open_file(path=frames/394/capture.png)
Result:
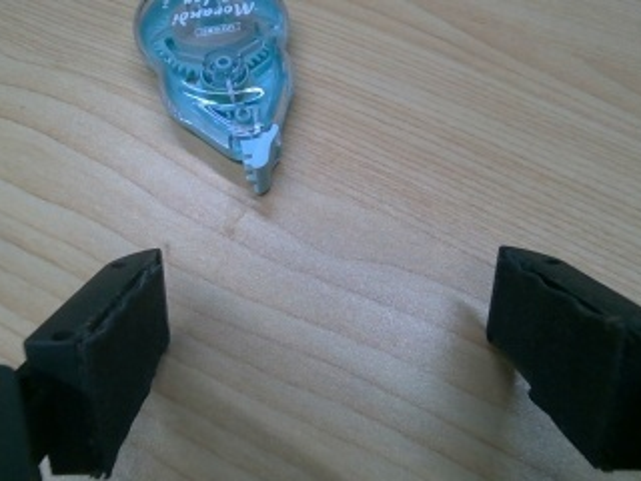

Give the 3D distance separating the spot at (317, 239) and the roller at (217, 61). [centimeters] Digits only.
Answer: 6.3
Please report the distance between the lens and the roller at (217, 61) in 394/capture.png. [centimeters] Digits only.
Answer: 12.9
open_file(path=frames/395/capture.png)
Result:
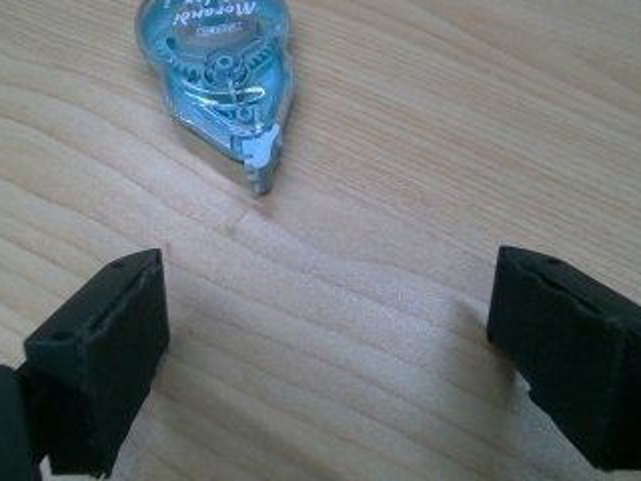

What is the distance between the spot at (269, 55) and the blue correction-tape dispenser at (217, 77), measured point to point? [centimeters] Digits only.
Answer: 1.9
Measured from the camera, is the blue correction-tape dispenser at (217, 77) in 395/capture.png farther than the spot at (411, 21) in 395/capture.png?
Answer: No.
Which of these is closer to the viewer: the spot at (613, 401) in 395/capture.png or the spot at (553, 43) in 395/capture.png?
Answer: spot at (613, 401) in 395/capture.png
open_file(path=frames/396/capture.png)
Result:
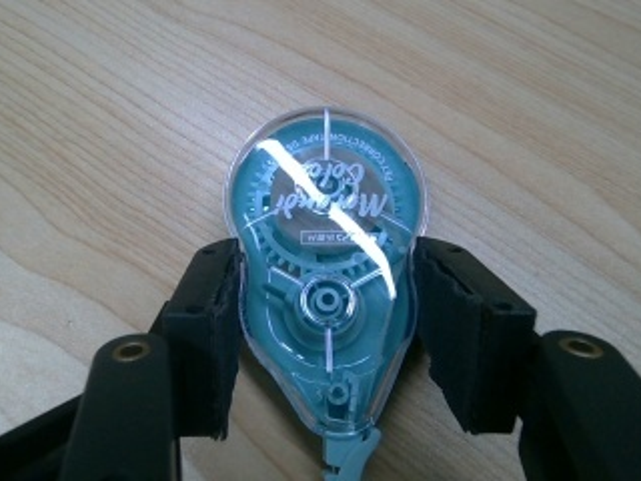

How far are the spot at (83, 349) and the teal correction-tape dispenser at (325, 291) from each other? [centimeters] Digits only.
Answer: 6.4
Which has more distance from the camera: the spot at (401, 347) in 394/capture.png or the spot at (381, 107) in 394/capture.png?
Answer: spot at (381, 107) in 394/capture.png
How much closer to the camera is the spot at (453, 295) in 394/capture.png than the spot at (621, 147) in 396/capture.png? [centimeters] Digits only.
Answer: 2.4
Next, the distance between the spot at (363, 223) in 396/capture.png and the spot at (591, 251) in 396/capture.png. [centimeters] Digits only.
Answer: 6.9
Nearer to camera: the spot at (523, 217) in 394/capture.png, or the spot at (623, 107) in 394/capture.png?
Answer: spot at (523, 217) in 394/capture.png
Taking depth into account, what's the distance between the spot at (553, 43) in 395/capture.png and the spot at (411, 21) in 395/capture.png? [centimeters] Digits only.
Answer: 5.2
